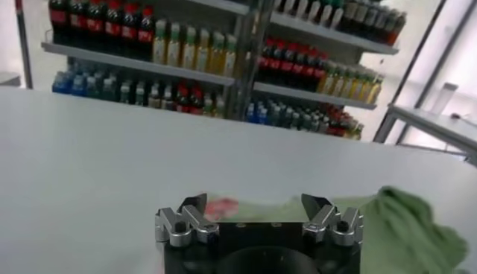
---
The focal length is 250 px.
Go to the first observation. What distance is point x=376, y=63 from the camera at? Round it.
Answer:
about 1.7 m
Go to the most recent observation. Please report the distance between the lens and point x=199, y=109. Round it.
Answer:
about 1.4 m
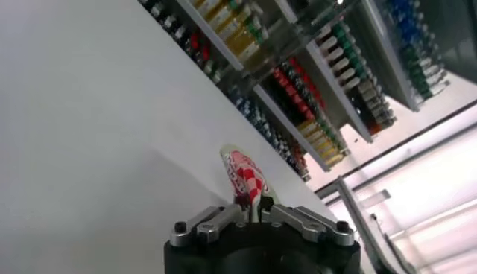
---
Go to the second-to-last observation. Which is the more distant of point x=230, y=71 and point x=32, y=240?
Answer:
point x=230, y=71
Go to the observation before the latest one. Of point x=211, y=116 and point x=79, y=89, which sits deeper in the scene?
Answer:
point x=211, y=116
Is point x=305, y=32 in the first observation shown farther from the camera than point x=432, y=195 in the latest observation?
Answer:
no
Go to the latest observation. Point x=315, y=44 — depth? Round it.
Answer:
about 1.3 m
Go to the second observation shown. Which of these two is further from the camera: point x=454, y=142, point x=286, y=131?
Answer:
point x=454, y=142
